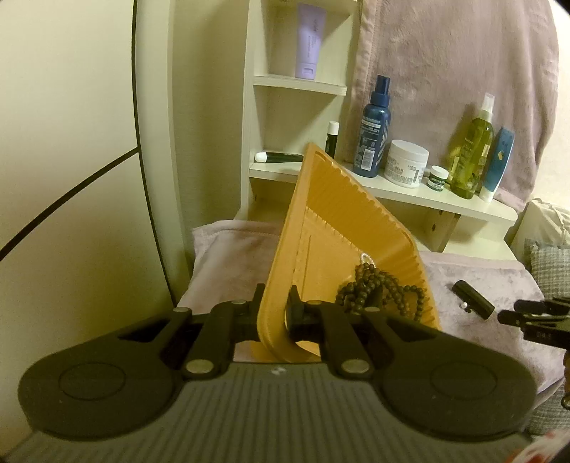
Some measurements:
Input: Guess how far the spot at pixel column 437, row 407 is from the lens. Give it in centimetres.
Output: ~3.9 centimetres
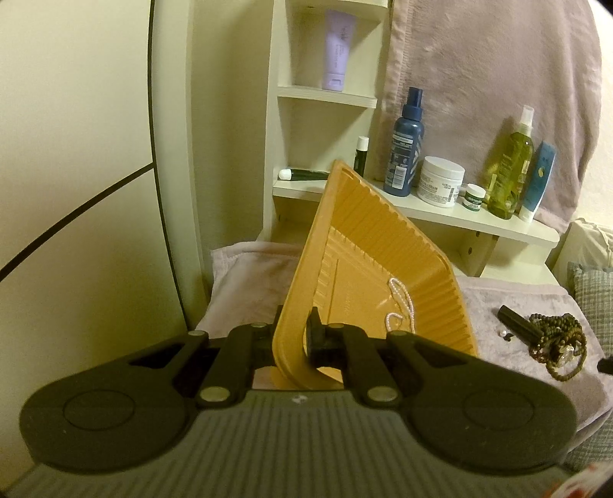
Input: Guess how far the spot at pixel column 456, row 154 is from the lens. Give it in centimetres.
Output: ~37.0 centimetres
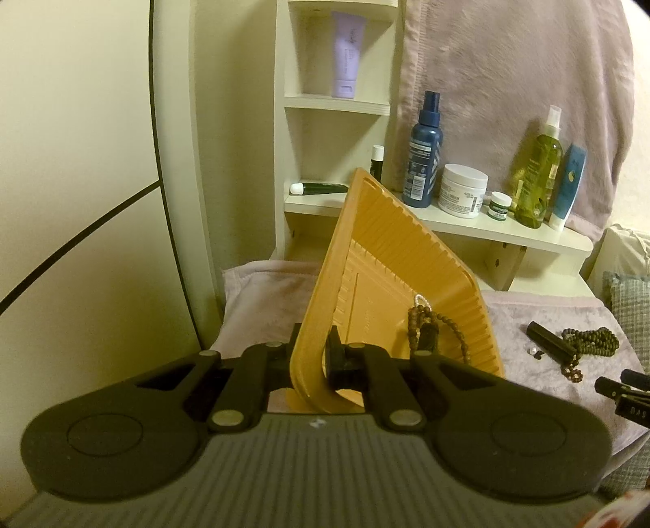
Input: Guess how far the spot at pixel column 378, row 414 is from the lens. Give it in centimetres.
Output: ~6.3 centimetres
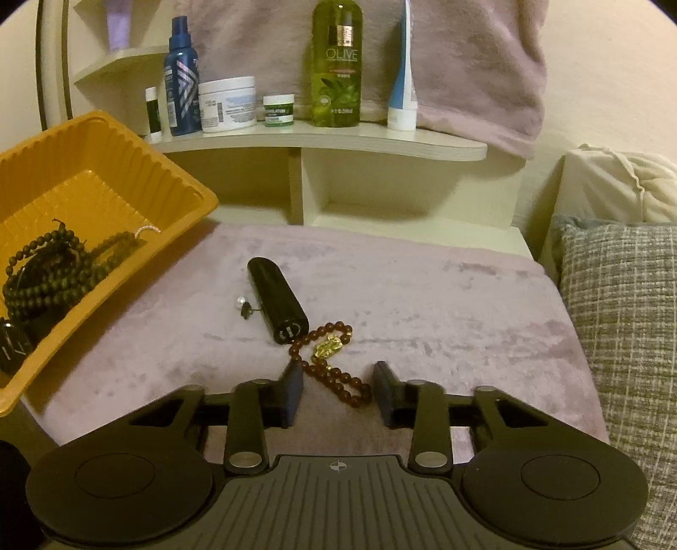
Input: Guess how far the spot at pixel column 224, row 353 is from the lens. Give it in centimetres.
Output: ~17.8 centimetres
